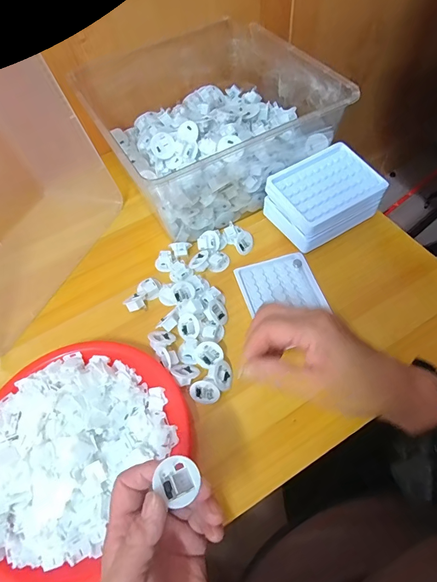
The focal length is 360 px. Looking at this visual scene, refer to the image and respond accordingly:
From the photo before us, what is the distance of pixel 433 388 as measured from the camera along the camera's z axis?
10.65 inches

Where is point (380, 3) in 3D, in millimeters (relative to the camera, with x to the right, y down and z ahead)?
(333, -594, 737)

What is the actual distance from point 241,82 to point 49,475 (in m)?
0.659

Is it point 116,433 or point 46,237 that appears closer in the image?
point 116,433

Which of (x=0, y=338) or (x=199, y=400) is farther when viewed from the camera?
(x=0, y=338)

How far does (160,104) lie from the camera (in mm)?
643

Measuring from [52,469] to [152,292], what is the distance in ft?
0.742

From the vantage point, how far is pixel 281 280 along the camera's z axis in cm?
47.5

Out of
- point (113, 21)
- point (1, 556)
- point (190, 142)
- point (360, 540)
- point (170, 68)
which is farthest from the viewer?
point (170, 68)

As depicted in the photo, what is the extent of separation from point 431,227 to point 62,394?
1.182 meters

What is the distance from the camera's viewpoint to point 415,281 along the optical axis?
49.3 cm

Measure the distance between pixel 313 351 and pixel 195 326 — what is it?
0.194 metres

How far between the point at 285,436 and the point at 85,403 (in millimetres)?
215

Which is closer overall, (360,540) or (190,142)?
(360,540)

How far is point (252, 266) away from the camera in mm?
491

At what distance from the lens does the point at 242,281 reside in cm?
47.9

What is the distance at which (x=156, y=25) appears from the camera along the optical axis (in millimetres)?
554

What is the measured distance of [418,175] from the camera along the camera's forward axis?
4.012 feet

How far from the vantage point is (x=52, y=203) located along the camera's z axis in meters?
0.590

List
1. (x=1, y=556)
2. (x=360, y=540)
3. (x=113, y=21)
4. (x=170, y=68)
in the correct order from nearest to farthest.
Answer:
(x=360, y=540) < (x=1, y=556) < (x=113, y=21) < (x=170, y=68)

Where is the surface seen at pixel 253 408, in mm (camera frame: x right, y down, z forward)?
(39, 131, 399)

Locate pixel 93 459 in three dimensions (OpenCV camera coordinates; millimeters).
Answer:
(-124, 168, 355)
